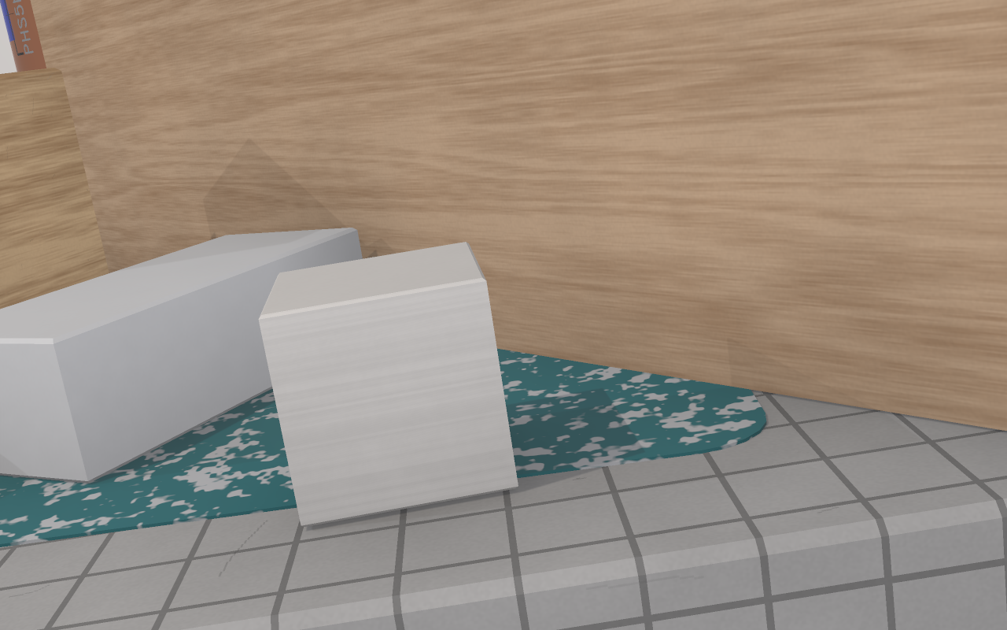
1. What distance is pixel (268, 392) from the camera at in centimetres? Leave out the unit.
28.5
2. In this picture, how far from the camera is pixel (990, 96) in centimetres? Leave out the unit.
18.1
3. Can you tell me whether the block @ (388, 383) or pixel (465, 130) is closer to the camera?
block @ (388, 383)
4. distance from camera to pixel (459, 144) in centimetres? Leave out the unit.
28.2
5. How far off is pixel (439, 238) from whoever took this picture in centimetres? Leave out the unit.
29.8
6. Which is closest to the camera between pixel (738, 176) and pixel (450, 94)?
pixel (738, 176)
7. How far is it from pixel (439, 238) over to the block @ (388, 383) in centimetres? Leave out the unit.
10.9
